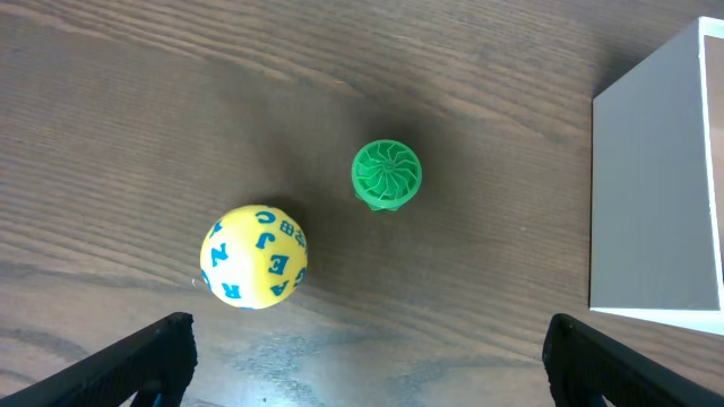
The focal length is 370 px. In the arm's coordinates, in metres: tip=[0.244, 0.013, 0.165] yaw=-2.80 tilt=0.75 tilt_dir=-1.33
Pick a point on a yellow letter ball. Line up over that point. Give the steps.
Yellow letter ball: at (253, 257)
Where the gripper would land: (340, 320)
Gap right in the picture ≈ -0.052 m
Gap up in the picture ≈ 0.036 m
Picture right, in the arm's axes = (cos(yaw), sin(yaw)) = (cos(-2.80), sin(-2.80)) = (-0.942, -0.335)
Picture up, in the arm's axes = (-sin(yaw), cos(yaw)) = (0.335, -0.942)
Move = gap right × picture right + gap up × picture up = -0.052 × (-0.942, -0.335) + 0.036 × (0.335, -0.942) = (0.061, -0.016) m
Goal = tip + move = (0.244, 0.013) + (0.061, -0.016) = (0.305, -0.003) m
Distance to move = √(0.061² + (-0.016)²) = 0.063 m
Lined up before the move (within 0.02 m)? 0.063 ≥ 0.02, so no
